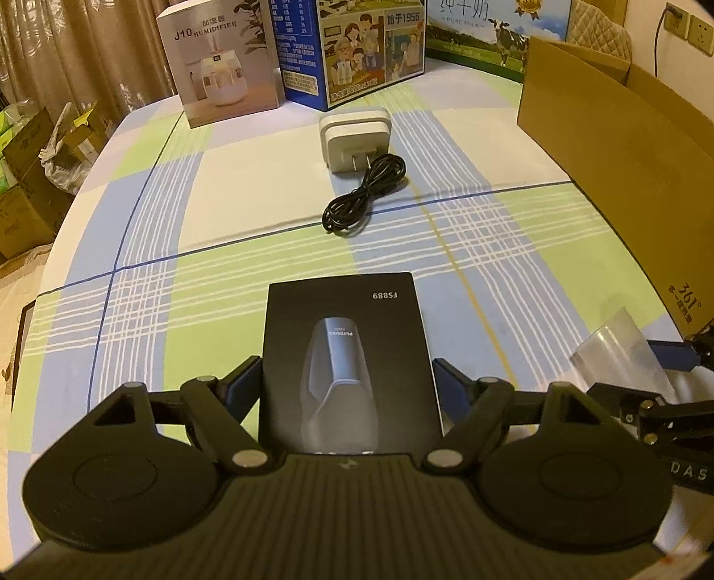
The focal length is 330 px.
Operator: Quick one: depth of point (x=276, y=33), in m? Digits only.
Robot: 0.341
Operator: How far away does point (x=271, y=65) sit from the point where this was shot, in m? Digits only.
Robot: 0.366
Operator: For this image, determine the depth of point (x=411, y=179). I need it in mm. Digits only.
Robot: 299
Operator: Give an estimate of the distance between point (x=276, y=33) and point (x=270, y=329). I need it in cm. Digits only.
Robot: 39.8
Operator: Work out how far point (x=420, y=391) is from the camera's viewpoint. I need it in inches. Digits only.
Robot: 5.3
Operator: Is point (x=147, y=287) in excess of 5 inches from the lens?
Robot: yes
